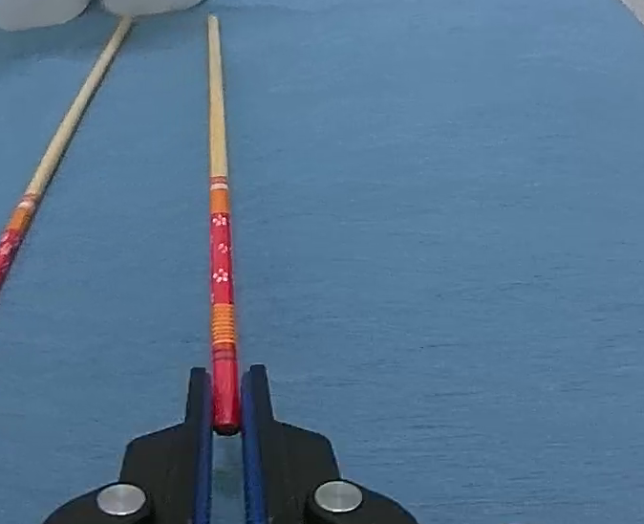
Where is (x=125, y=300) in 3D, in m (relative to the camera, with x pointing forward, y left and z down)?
(0.176, 0.061, 0.013)

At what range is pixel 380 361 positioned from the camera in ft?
0.530

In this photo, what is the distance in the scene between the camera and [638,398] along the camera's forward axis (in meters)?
0.150

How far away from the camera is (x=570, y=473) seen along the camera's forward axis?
13.7cm

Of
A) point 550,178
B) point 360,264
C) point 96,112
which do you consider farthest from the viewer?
point 96,112

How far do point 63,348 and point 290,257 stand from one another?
0.077 m

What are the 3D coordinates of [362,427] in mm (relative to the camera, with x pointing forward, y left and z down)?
(149, -11, 43)

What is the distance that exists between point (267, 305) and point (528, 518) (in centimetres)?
9.7

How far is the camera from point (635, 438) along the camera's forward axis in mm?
142

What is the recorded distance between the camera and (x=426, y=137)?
22.4 cm

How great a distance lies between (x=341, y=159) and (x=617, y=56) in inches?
6.76

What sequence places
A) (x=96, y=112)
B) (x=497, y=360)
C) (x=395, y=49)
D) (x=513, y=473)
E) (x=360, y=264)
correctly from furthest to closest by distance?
(x=395, y=49) → (x=96, y=112) → (x=360, y=264) → (x=497, y=360) → (x=513, y=473)

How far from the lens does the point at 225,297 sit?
159mm

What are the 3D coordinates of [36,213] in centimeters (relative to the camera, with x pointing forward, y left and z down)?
(20.3, 10.7, -1.8)

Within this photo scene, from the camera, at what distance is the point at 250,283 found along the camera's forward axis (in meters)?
0.180

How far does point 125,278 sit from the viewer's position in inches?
7.17

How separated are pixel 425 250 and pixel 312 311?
4.2cm

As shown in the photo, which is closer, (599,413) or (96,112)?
(599,413)

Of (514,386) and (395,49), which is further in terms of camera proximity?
(395,49)

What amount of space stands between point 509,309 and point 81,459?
12.9cm

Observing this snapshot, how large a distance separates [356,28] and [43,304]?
0.203 metres

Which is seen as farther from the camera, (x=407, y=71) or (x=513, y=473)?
(x=407, y=71)

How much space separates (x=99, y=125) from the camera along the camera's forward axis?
0.238 m
